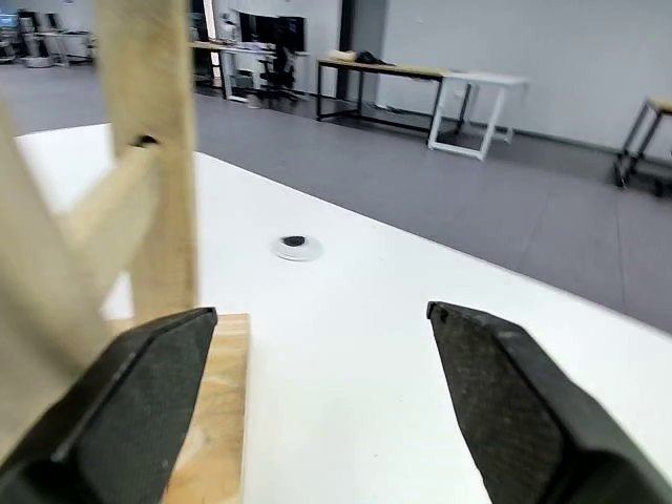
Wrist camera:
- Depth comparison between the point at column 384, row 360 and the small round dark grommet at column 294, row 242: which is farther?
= small round dark grommet at column 294, row 242
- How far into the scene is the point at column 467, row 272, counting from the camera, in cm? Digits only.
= 35.9
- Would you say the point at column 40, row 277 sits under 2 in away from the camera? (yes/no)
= No
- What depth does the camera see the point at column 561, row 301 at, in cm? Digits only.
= 33.3
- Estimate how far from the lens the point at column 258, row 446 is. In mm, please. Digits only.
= 194
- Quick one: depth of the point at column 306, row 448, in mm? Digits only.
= 196
